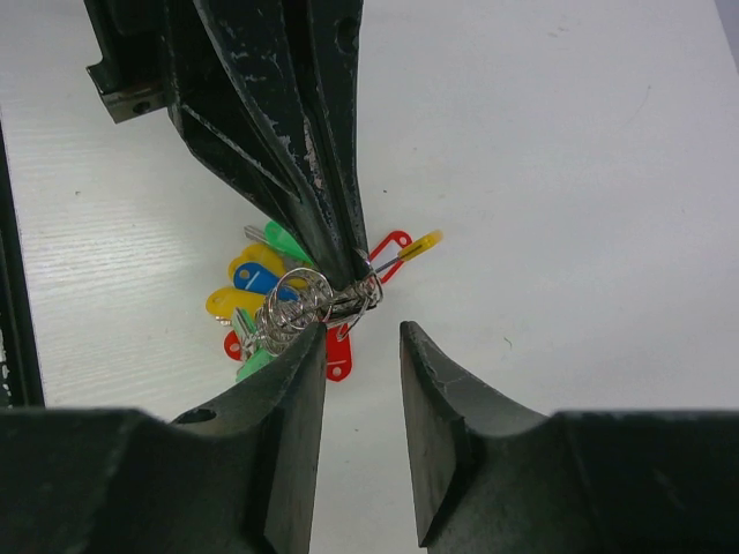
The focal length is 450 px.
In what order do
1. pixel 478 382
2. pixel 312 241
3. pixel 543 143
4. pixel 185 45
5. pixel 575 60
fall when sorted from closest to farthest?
1. pixel 478 382
2. pixel 185 45
3. pixel 312 241
4. pixel 543 143
5. pixel 575 60

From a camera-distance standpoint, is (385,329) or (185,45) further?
(385,329)

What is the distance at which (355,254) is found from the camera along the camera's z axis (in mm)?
152

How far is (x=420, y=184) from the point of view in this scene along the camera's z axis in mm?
349

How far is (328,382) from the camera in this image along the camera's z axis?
0.985ft

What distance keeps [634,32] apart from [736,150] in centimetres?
16.9

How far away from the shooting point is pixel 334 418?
0.30 metres

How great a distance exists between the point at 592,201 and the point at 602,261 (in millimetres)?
55

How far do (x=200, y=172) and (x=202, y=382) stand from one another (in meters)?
0.14

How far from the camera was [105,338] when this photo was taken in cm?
26.4

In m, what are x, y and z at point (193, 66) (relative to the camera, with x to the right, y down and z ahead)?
(-0.051, -0.061, 0.128)

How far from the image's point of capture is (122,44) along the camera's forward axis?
0.14 m

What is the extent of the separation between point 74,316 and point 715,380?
0.52 m

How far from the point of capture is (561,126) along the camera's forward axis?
1.334ft

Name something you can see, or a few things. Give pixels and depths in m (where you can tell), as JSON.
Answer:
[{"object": "keyring", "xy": [296, 312]}, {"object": "blue tag", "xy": [252, 278], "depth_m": 0.283}]

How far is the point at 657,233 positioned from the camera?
1.382 ft

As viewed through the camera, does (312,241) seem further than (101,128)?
No

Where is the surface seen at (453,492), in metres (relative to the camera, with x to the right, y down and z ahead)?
(0.011, 0.027, 0.057)
